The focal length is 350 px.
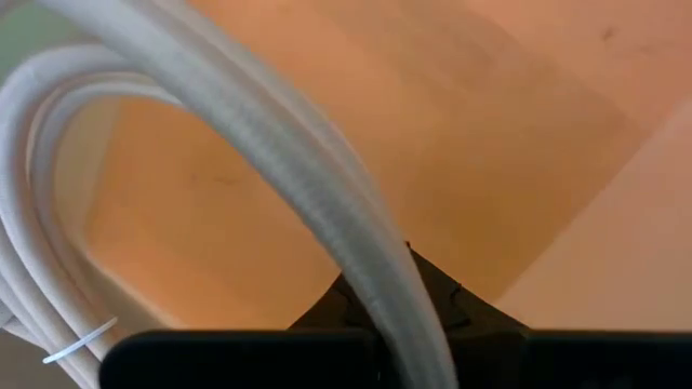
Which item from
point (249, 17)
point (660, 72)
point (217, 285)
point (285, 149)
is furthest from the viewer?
point (217, 285)

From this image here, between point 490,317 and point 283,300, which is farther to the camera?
point 283,300

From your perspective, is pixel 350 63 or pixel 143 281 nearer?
pixel 350 63

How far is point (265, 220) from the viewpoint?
134 mm

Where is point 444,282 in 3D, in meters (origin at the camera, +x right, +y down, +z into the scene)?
(0.021, 0.019, 0.075)

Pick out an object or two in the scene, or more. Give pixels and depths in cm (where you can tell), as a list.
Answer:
- orange tray [519, 129]: 10.4 cm
- coiled white cable [247, 125]

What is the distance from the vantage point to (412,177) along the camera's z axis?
0.382 feet

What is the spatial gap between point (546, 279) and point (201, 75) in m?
0.117

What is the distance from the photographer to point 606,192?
0.105 m

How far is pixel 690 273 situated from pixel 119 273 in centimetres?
21.4

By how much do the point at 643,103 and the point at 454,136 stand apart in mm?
52

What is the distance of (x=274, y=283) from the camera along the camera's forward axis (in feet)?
0.460

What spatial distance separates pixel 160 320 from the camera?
6.08 inches

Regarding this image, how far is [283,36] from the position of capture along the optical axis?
0.119m

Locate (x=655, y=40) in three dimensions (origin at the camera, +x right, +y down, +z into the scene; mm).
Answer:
(83, -42, 93)

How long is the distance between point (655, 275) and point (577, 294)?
0.023 metres

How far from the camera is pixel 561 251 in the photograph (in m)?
0.111

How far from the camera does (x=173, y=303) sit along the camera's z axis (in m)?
0.154
